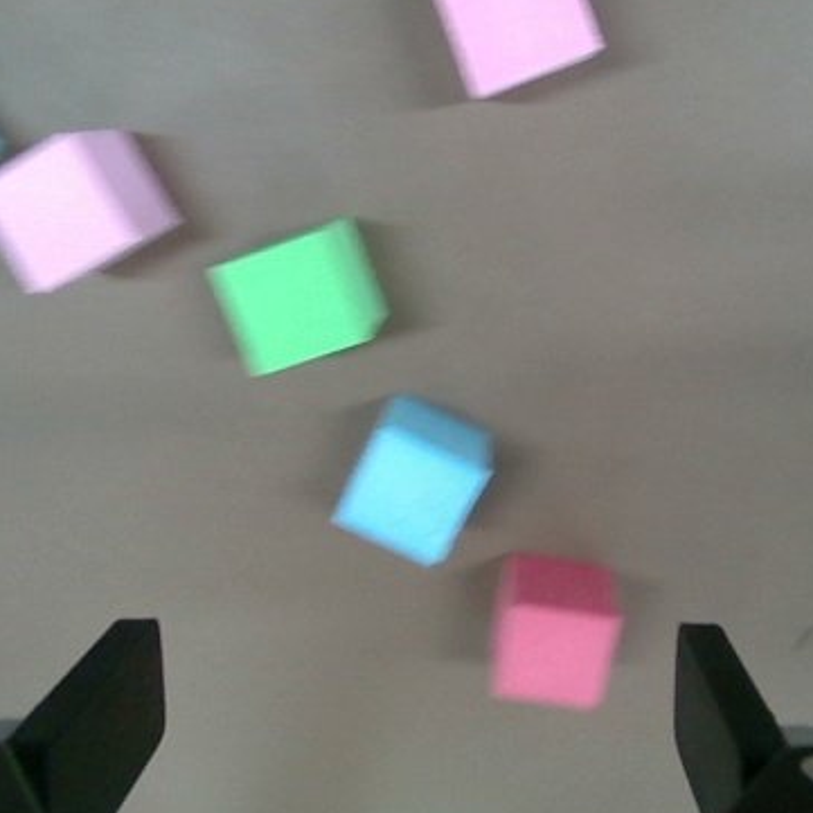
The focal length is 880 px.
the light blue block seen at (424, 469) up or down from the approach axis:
down
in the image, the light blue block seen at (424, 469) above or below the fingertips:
above
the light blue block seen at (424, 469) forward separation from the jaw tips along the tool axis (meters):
0.30
